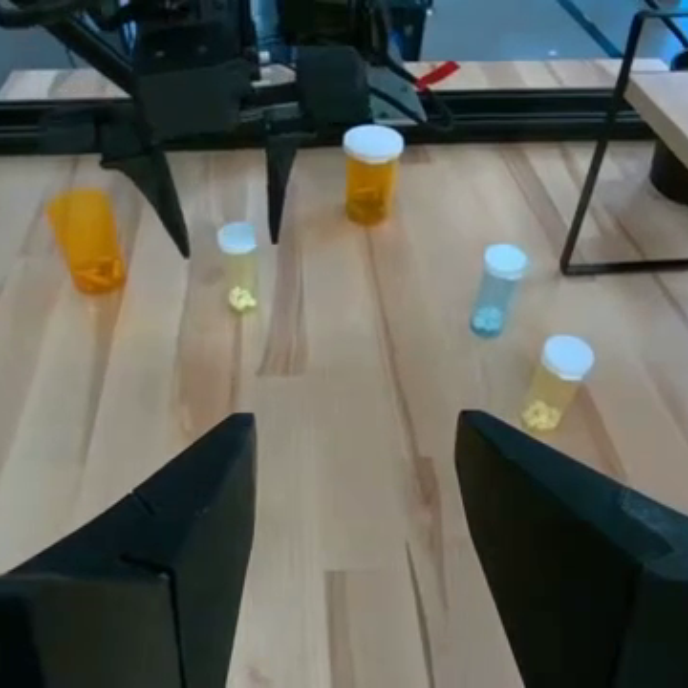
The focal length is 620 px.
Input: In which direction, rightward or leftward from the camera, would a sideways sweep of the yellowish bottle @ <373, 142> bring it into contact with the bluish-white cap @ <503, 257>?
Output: Rightward
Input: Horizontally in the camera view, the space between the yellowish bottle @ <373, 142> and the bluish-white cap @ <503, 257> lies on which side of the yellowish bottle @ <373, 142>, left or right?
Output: Right
